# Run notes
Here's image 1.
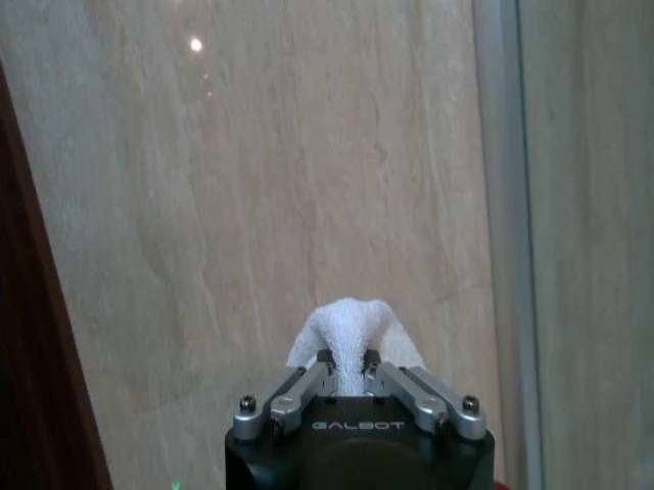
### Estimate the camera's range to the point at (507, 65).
approx. 393 mm

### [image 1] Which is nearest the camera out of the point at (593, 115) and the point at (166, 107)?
the point at (166, 107)

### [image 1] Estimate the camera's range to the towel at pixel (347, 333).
approx. 197 mm

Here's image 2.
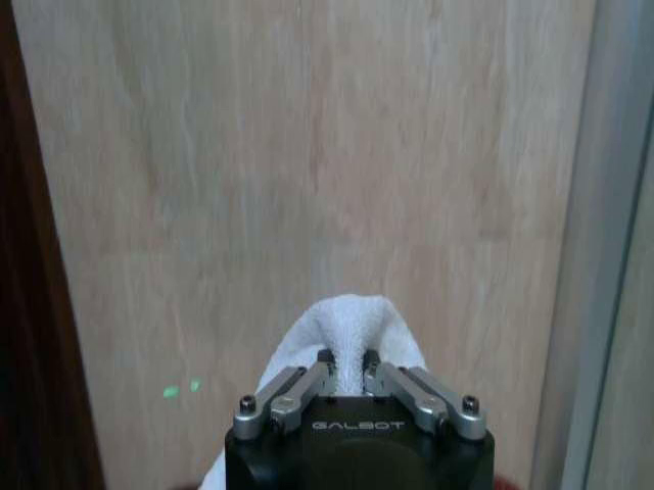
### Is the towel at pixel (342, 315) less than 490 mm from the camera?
yes

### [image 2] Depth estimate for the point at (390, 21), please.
approx. 287 mm

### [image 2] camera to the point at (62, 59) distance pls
approx. 285 mm

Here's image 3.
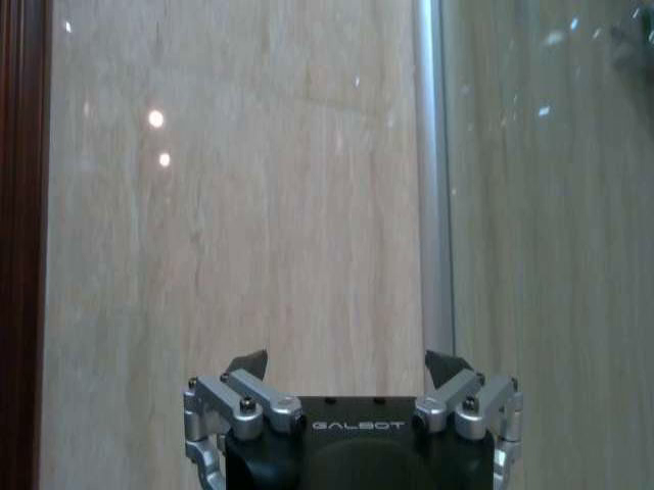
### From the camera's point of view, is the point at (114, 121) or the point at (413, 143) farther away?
the point at (413, 143)

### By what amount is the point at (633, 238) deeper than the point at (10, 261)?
approx. 539 mm

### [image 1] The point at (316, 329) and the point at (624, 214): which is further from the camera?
the point at (624, 214)

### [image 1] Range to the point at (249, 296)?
approx. 378 mm

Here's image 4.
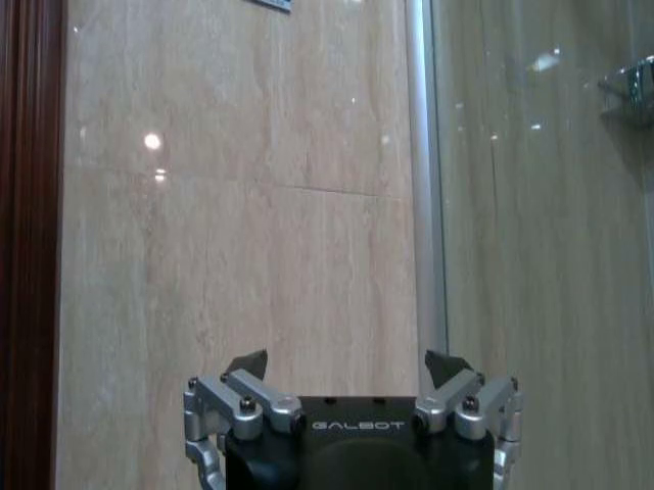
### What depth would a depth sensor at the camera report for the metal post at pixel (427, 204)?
approx. 574 mm

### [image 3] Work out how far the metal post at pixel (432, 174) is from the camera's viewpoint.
approx. 550 mm

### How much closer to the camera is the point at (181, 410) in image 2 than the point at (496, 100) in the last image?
351 mm

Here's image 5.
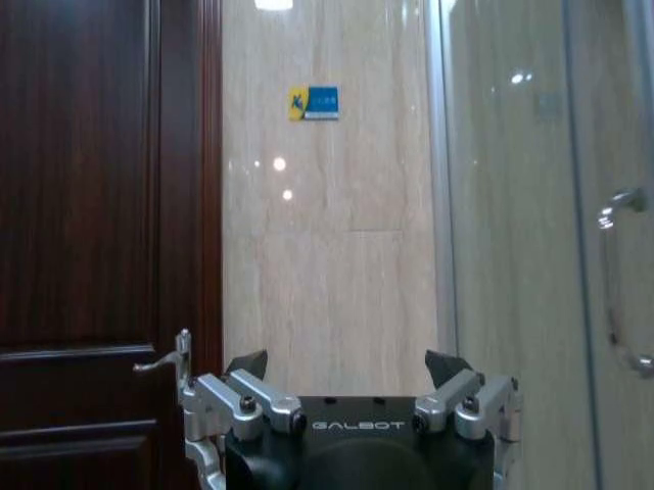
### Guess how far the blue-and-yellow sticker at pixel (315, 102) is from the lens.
approx. 809 mm

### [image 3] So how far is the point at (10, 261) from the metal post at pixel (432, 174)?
approx. 547 mm

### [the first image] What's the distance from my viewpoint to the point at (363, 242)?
approx. 408 mm

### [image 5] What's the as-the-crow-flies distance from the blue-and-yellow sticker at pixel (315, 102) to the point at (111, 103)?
approx. 540 mm

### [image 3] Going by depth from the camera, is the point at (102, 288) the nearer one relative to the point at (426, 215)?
yes

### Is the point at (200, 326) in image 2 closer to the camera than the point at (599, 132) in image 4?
yes

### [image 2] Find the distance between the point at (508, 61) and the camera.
approx. 297 mm

